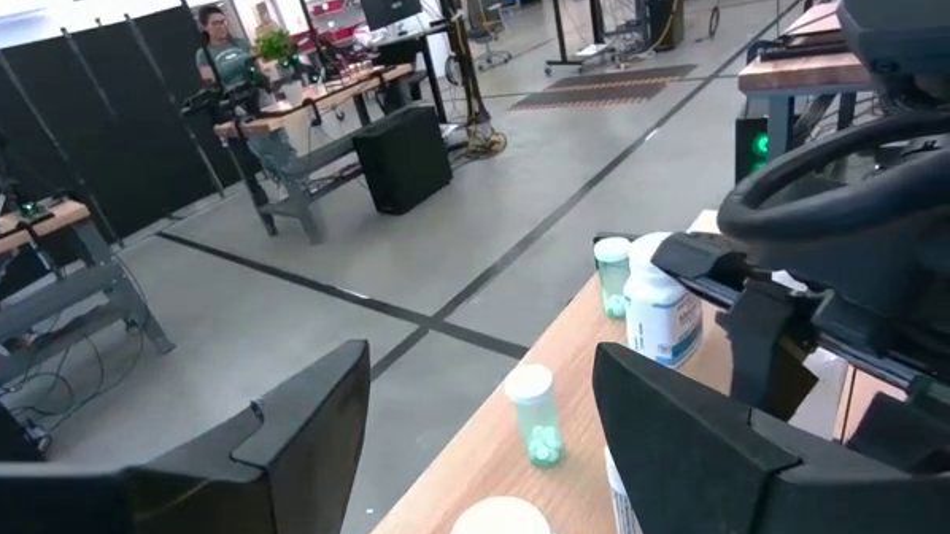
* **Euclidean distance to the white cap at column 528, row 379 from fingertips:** 19 cm
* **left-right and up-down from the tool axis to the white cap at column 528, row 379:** 4 cm right / 10 cm down
